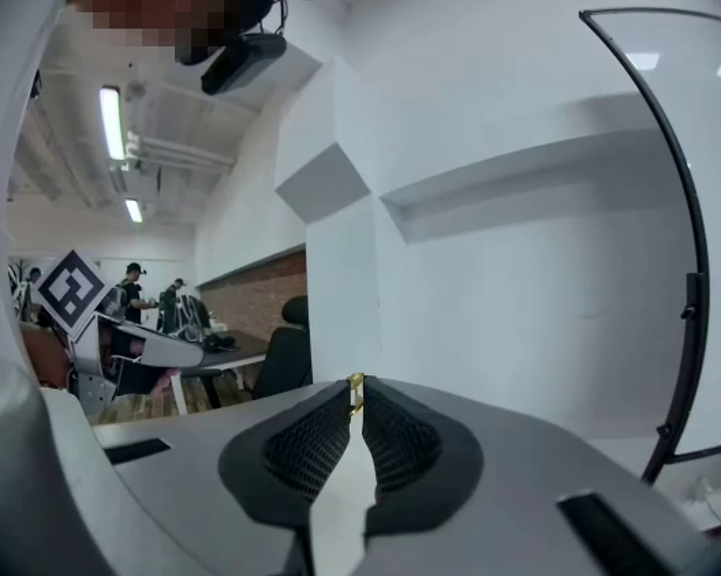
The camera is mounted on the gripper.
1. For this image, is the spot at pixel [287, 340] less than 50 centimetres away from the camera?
no
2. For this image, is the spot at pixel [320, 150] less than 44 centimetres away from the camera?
no
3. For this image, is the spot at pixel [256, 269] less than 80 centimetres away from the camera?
no
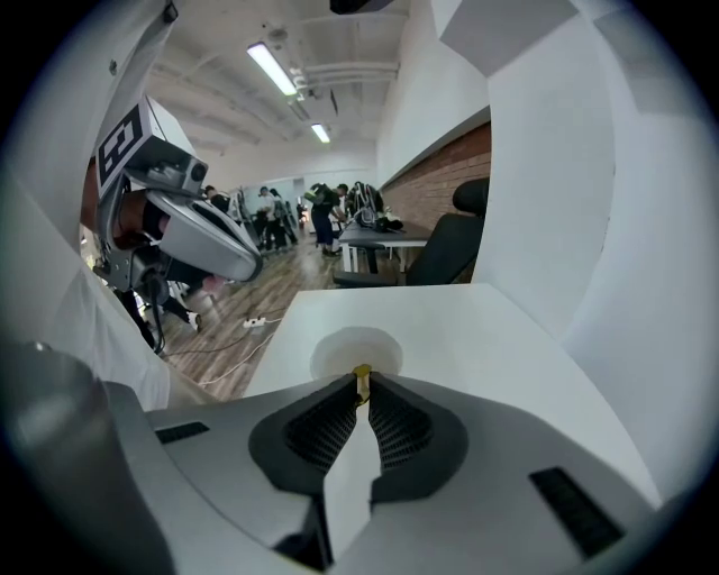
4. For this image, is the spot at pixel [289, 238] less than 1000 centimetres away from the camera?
yes
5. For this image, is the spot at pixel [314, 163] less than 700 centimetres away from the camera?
yes
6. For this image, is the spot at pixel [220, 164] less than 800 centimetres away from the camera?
yes
